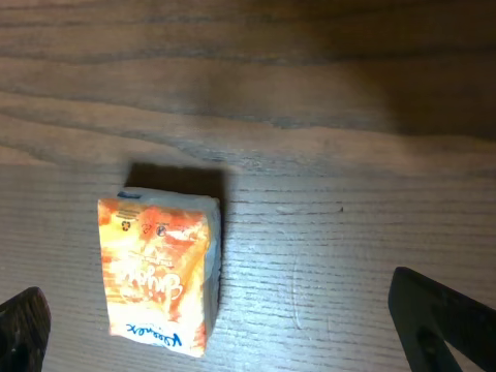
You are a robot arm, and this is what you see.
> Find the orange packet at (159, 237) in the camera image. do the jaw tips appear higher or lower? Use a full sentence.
The jaw tips are lower in the camera image.
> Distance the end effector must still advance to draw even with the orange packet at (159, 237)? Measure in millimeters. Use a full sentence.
The orange packet at (159, 237) lies ahead of the gripper tips, along the gripper axis, by 48 mm.
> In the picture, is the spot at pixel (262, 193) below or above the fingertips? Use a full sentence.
The spot at pixel (262, 193) appears above the fingertips in the picture.
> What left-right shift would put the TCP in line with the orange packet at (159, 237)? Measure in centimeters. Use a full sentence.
Centering the tool tip on the orange packet at (159, 237) calls for a sideways translation of 2.0 cm to the left.
